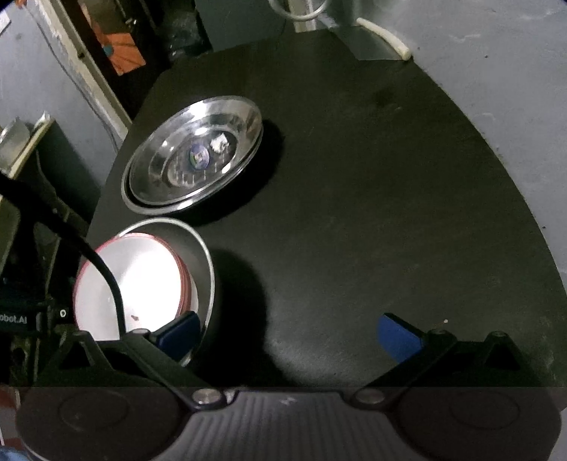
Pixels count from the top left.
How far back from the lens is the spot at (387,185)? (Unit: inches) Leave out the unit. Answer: 9.3
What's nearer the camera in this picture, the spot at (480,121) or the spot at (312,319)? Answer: spot at (312,319)
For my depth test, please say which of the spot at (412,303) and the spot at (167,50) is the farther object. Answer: spot at (167,50)
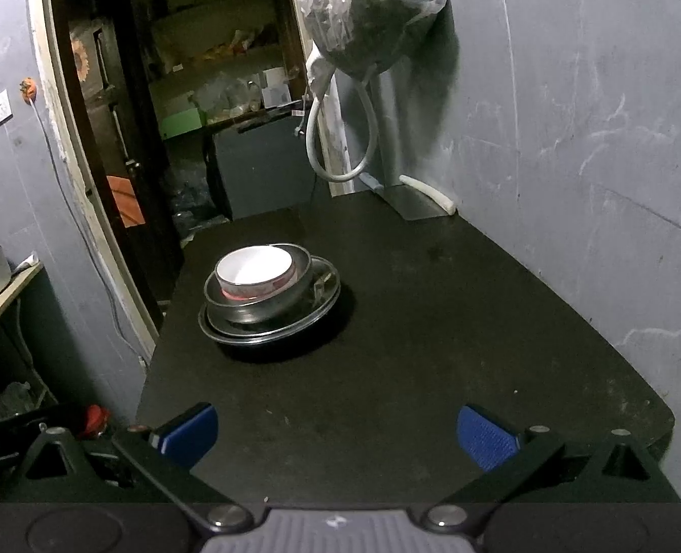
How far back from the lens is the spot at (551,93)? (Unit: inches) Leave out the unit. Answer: 12.6
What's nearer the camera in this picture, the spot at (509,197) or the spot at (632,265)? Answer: spot at (632,265)
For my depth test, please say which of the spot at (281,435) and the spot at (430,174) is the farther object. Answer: spot at (430,174)
